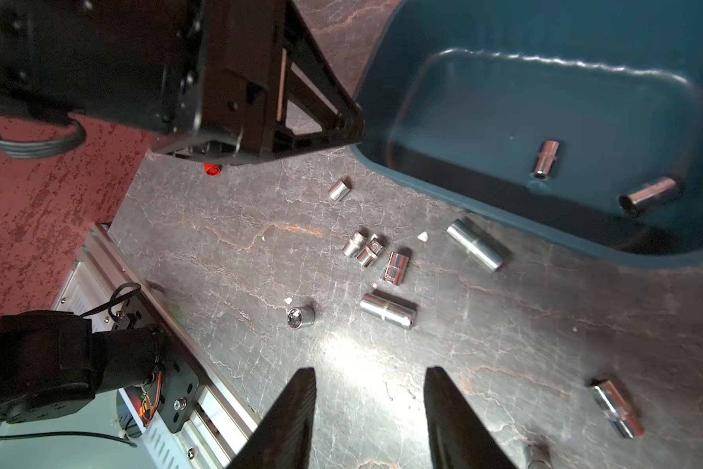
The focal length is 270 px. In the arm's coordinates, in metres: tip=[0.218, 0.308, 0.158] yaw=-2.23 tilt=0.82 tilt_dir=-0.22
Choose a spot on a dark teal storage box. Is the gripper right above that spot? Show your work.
Dark teal storage box: at (621, 80)
Spot straight below the gripper: (437, 341)
Gap right in the picture ≈ 0.150 m
Gap up in the picture ≈ 0.183 m
Picture right, in the arm's axes = (cos(yaw), sin(yaw)) = (cos(-2.23), sin(-2.23)) = (-0.612, -0.790)
Picture up, in the arm's axes = (-sin(yaw), cos(yaw)) = (0.790, -0.612)
Move = gap right × picture right + gap up × picture up = 0.150 × (-0.612, -0.790) + 0.183 × (0.790, -0.612) = (0.053, -0.230) m
New position = tip + move = (0.218, 0.308) + (0.053, -0.230) = (0.271, 0.078) m
Length of the move = √(0.053² + (-0.230)²) = 0.236 m
Lined up (within 0.02 m)? 0.236 ≥ 0.02, so no
